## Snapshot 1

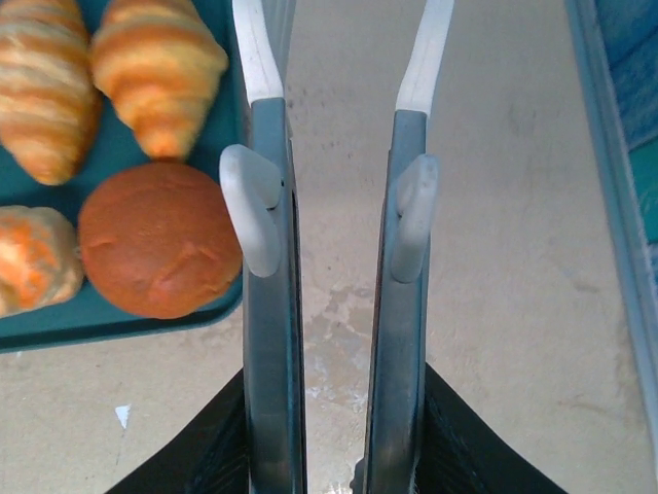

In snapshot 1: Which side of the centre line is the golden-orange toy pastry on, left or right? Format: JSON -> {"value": "left"}
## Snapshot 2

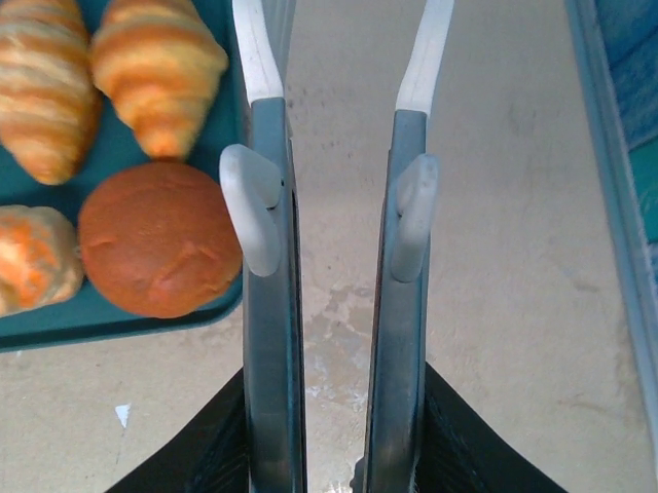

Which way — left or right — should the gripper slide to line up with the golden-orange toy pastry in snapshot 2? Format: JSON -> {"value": "left"}
